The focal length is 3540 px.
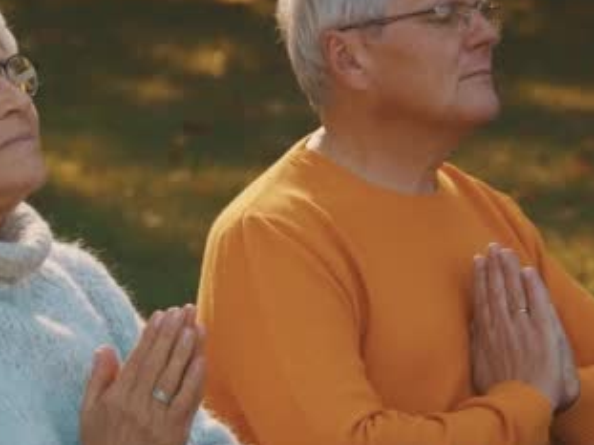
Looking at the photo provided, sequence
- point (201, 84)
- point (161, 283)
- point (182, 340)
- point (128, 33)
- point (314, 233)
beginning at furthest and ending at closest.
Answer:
point (128, 33), point (201, 84), point (161, 283), point (314, 233), point (182, 340)

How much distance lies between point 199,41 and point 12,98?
18547 millimetres

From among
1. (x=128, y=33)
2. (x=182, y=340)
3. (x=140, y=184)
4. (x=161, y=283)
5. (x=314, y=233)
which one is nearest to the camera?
(x=182, y=340)

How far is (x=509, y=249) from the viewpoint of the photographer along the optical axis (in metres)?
6.38

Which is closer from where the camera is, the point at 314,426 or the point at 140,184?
the point at 314,426

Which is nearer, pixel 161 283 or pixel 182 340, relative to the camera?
pixel 182 340

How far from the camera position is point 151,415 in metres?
5.09

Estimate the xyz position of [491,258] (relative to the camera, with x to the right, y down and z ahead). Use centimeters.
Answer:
(34, 6, 625)

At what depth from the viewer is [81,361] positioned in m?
5.30

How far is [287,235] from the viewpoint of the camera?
6.05 metres

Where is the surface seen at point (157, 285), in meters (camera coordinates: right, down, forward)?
(-0.45, 0.20, 11.51)

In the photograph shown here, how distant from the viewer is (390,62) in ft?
20.5

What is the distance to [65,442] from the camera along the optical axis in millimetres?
5181

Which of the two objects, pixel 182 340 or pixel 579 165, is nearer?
pixel 182 340

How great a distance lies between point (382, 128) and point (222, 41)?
17.5 m

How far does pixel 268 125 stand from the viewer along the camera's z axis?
57.9ft

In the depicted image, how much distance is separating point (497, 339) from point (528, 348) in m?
0.06

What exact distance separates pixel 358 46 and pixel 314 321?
620 millimetres

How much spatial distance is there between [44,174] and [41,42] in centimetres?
1816

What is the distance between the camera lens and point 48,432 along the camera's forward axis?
16.7 feet

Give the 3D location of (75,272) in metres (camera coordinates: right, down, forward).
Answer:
(-0.35, 0.08, 5.66)

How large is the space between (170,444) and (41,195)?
29.1 feet

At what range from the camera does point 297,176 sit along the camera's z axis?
6.34m
